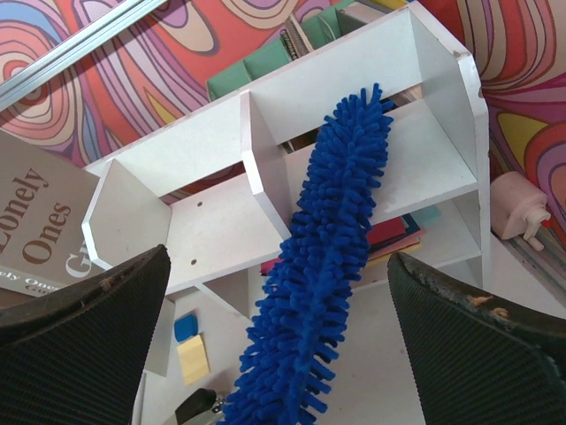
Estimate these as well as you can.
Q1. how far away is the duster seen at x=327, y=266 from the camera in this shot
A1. 12.5 inches

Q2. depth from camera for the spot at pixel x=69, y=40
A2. 21.4 inches

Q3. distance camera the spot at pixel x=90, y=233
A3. 14.2 inches

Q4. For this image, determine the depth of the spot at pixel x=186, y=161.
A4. 17.6 inches

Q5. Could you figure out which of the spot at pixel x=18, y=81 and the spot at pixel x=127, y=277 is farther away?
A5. the spot at pixel x=18, y=81

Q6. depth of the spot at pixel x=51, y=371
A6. 2.9 inches

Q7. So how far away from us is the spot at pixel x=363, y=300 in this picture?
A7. 22.4 inches

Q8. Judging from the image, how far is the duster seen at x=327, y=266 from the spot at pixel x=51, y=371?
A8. 10.2 inches

